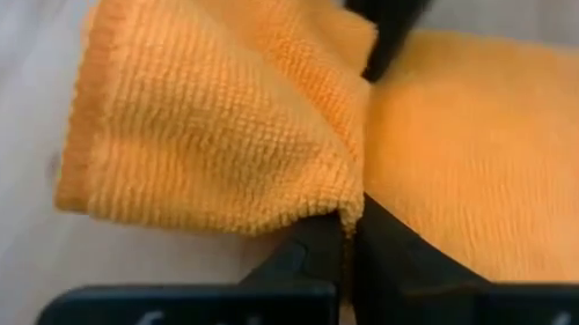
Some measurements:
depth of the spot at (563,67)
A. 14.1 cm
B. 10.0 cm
A. 14.1 cm
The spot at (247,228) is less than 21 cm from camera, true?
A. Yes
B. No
A. Yes
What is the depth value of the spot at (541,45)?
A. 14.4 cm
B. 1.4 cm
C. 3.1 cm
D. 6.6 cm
A. 14.4 cm
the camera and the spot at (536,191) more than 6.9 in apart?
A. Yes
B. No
B. No
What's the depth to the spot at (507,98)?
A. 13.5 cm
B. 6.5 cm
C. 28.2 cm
A. 13.5 cm
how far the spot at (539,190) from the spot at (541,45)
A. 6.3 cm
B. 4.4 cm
A. 6.3 cm
